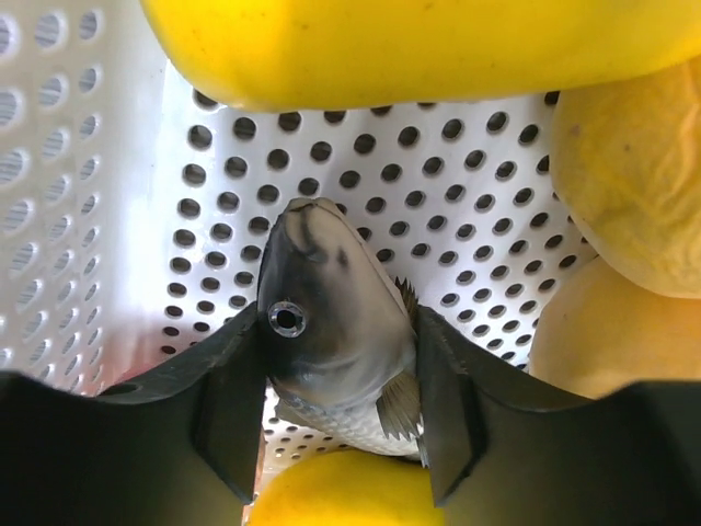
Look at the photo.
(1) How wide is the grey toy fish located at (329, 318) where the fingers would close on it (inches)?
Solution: 2 inches, roughly.
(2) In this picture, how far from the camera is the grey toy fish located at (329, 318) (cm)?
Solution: The depth is 11 centimeters.
